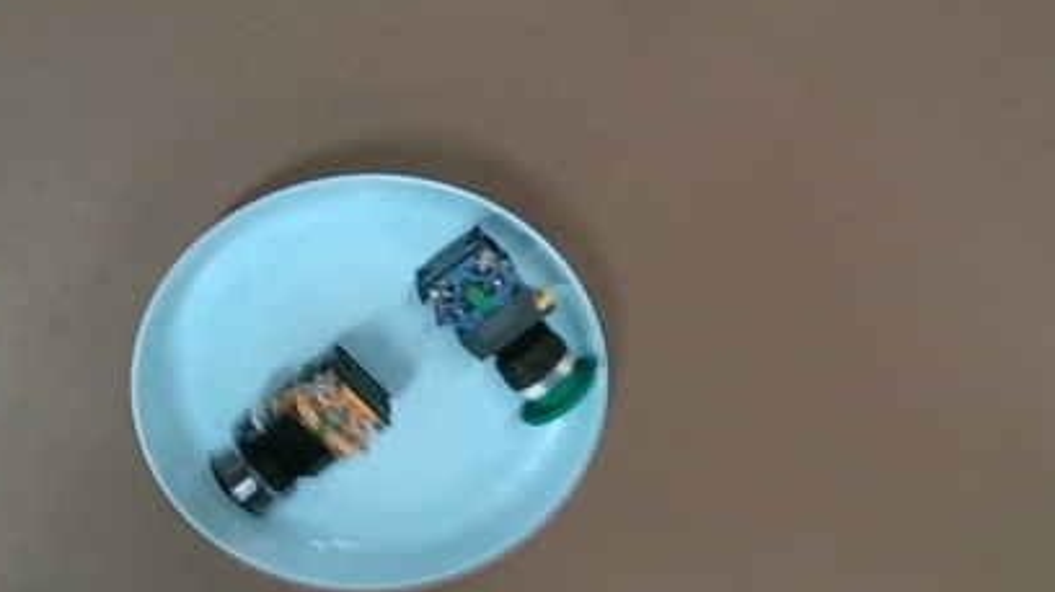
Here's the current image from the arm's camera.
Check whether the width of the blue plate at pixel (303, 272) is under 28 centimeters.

yep

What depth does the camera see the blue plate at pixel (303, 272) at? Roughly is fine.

Estimated at 39 centimeters.

